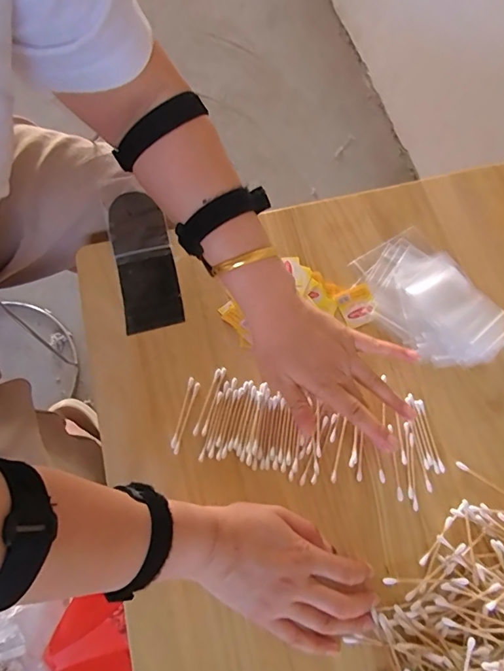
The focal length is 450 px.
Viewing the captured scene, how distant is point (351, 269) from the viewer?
0.517m

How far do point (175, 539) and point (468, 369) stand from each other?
0.339 m

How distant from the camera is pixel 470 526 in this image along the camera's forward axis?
0.419m

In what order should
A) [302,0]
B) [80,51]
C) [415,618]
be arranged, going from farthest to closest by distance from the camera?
[302,0], [415,618], [80,51]

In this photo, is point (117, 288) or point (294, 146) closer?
point (117, 288)

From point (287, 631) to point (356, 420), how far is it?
0.182 metres

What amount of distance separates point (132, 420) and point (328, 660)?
27.4 cm

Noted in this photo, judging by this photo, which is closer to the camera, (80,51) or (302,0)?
(80,51)

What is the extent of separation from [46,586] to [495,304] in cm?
49.2

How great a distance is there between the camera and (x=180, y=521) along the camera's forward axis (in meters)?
0.337

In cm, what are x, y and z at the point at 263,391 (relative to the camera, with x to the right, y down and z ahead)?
(1.2, 5.7, 45.8)

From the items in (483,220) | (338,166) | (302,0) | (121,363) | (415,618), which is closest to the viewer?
(415,618)

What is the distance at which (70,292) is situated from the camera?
1026 millimetres

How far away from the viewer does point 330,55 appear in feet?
4.380

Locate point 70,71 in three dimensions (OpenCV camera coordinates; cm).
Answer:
(-11.9, -17.2, 29.3)

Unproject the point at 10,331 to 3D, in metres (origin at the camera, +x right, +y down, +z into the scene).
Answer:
(-0.526, -0.009, 0.976)

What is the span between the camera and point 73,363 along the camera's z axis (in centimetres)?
95.8

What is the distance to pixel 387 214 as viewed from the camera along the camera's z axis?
1.790ft

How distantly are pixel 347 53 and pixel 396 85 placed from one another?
249 millimetres

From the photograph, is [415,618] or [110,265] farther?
[110,265]

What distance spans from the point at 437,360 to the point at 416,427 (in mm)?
76

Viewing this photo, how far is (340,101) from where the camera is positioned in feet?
4.127

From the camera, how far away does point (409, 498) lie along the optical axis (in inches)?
16.77
